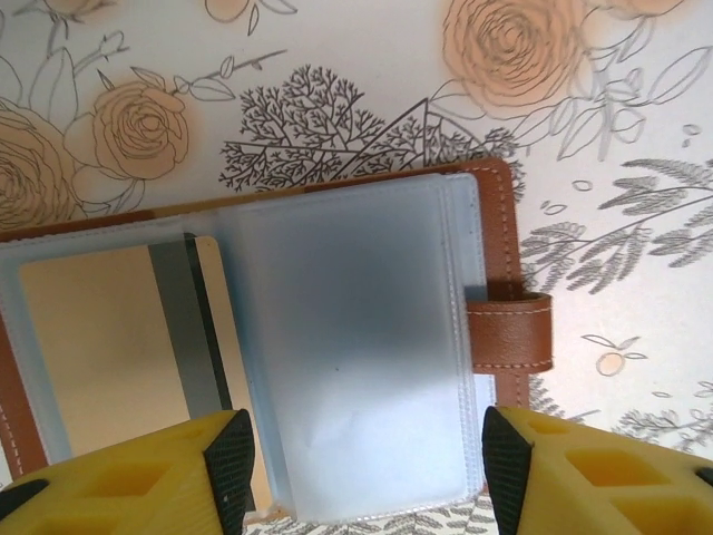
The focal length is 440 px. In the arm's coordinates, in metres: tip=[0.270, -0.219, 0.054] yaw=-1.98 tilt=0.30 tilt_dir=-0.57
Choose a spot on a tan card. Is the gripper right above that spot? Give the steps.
Tan card: pixel (100, 334)
Going straight down, the gripper lands at: (362, 373)
Gap right in the picture ≈ -0.072 m
Gap up in the picture ≈ 0.012 m
Picture right, in the arm's axes = (cos(yaw), sin(yaw)) = (cos(-1.98), sin(-1.98)) = (-0.398, -0.917)
Picture up, in the arm's axes = (-sin(yaw), cos(yaw)) = (0.917, -0.398)
Move = gap right × picture right + gap up × picture up = -0.072 × (-0.398, -0.917) + 0.012 × (0.917, -0.398) = (0.040, 0.061) m
New position = tip + move = (0.270, -0.219) + (0.040, 0.061) = (0.310, -0.158) m
Length of the move = √(0.040² + 0.061²) = 0.073 m
Lined up (within 0.02 m)? 0.073 ≥ 0.02, so no
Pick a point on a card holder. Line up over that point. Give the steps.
Card holder: pixel (497, 224)
Going straight down, the gripper lands at: (362, 373)
Gap right in the picture ≈ 0.039 m
Gap up in the picture ≈ 0.041 m
Picture right, in the arm's axes = (cos(yaw), sin(yaw)) = (cos(-1.98), sin(-1.98)) = (-0.398, -0.917)
Picture up, in the arm's axes = (-sin(yaw), cos(yaw)) = (0.917, -0.398)
Move = gap right × picture right + gap up × picture up = 0.039 × (-0.398, -0.917) + 0.041 × (0.917, -0.398) = (0.022, -0.052) m
New position = tip + move = (0.270, -0.219) + (0.022, -0.052) = (0.292, -0.271) m
Length of the move = √(0.022² + (-0.052)²) = 0.056 m
Lined up to begin with (within 0.02 m)? 0.056 ≥ 0.02, so no
